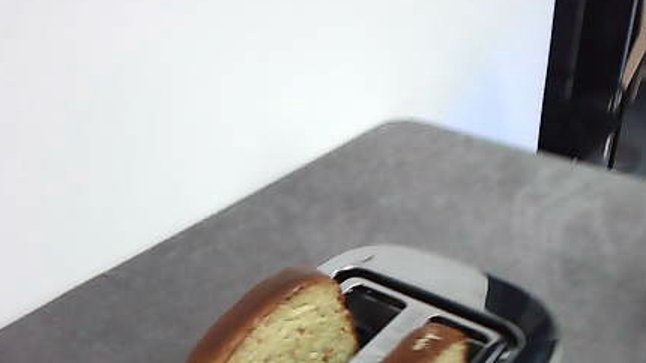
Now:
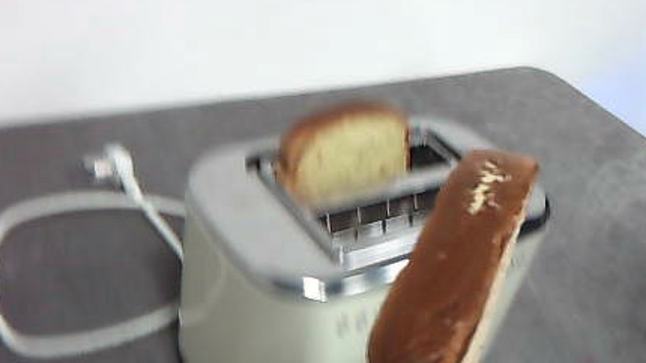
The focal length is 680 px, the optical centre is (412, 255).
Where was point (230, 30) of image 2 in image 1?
[43, 214]
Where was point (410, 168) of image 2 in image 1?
[358, 330]
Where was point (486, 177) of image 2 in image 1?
moved
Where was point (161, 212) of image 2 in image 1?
out of view
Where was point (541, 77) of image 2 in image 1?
[407, 128]
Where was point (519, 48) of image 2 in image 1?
[372, 107]
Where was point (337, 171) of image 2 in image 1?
out of view
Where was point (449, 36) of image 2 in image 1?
[299, 122]
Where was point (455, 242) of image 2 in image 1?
moved
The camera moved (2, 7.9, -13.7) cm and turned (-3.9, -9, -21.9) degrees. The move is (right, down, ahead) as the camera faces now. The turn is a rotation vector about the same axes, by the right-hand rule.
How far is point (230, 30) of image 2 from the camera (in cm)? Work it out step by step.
In image 1: (43, 214)
Lens distortion: small
Without the rotation = (43, 214) rotated by (3.9, 9, 21.9) degrees = (213, 64)
Parallax in y = 64 - 30 = 34 px
Pixels from centre = 64 - 255 = -191 px
Depth = (focal length * move down - pixels from centre * move ahead) / parallax = (680 * 7.9 - (-191) * (-13.7)) / 34 = (5372 - 2616.7) / 34 = 2755.3 / 34 = 81.0 cm
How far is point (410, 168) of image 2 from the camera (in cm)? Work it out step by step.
In image 1: (358, 330)
Lens distortion: small
Without the rotation = (358, 330) rotated by (3.9, 9, 21.9) degrees = (447, 279)
Parallax in y = 279 - 168 = 111 px
Pixels from centre = 279 - 255 = 24 px
Depth = (focal length * move down - pixels from centre * move ahead) / parallax = (680 * 7.9 - 24 * (-13.7)) / 111 = (5372 - (-328.8)) / 111 = 5700.8 / 111 = 51.4 cm
